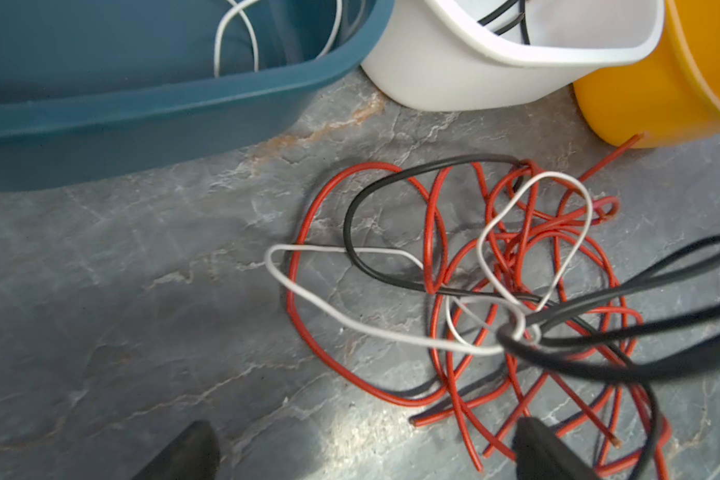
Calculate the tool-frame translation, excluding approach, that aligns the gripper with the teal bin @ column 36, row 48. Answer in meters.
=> 0.108 to the left and 0.090 up
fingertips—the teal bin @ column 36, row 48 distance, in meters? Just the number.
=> 0.159
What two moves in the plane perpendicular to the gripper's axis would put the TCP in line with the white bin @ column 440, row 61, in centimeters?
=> 3.3 to the right and 8.6 up
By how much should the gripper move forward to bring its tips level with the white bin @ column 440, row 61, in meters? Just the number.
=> 0.089
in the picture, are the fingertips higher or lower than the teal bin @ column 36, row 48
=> lower
